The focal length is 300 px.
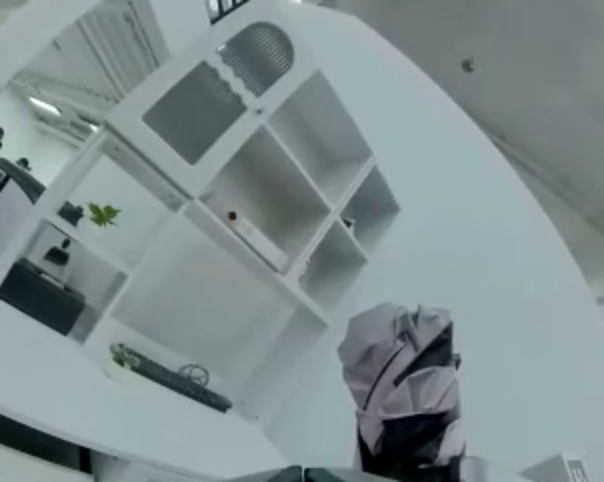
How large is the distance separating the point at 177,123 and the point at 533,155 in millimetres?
5446

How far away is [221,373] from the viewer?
1.189 meters

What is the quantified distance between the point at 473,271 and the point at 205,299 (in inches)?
50.82

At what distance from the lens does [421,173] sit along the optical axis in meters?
1.647

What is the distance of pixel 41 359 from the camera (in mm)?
447

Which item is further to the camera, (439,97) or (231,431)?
(439,97)

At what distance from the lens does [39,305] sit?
1.898ft

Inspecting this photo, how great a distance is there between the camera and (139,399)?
0.601 m

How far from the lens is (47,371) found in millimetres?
428

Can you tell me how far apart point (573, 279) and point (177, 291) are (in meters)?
2.189

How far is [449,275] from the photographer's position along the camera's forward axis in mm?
1353

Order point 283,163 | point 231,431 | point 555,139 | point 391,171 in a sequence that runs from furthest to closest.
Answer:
point 555,139, point 391,171, point 283,163, point 231,431

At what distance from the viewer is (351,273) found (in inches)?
47.93

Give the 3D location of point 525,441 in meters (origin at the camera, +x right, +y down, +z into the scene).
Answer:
(1.083, 0.874, 1.022)

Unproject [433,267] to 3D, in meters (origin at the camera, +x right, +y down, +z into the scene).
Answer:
(0.614, 0.104, 1.361)

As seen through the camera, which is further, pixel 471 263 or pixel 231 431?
pixel 471 263

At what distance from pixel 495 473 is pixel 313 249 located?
925mm

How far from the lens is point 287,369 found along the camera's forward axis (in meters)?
1.092

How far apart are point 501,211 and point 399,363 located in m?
1.791

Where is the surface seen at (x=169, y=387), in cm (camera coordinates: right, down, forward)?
(-42.0, 43.8, 80.9)

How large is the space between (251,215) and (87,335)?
69.5 centimetres

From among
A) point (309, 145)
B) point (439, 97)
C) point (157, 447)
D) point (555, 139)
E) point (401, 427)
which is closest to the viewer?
point (401, 427)

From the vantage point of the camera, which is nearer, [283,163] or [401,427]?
[401,427]
